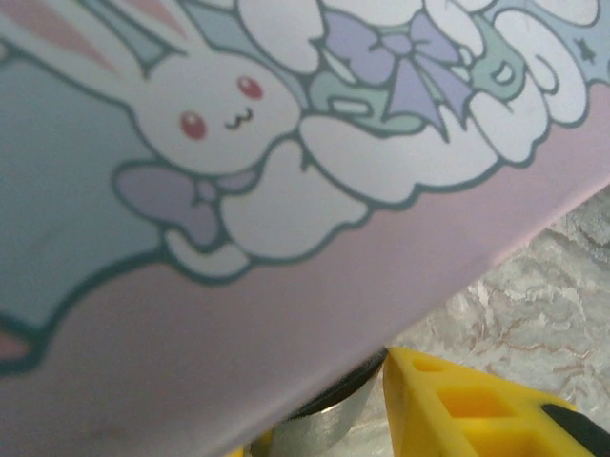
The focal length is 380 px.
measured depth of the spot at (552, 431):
5.6 centimeters
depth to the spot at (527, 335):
15.1 centimeters
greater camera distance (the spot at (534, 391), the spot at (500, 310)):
the spot at (500, 310)
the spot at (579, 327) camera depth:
16.8 centimeters
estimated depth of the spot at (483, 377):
7.3 centimeters
